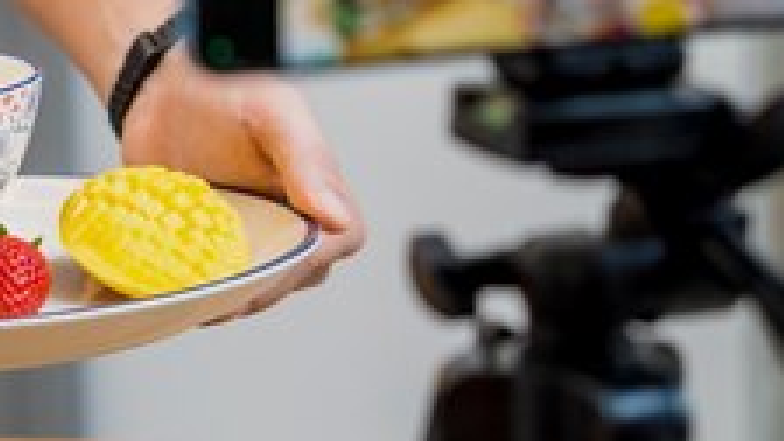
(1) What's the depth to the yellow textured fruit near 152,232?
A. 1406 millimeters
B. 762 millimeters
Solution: A. 1406 millimeters
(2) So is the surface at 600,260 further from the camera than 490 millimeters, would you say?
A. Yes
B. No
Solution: A. Yes
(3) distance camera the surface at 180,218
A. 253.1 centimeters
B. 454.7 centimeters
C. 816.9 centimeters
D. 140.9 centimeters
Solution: D. 140.9 centimeters
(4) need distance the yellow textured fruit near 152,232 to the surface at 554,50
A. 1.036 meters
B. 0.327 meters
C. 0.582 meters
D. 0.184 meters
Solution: B. 0.327 meters
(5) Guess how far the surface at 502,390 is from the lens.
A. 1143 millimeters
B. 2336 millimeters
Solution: A. 1143 millimeters
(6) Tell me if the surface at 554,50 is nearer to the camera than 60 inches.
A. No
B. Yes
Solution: B. Yes
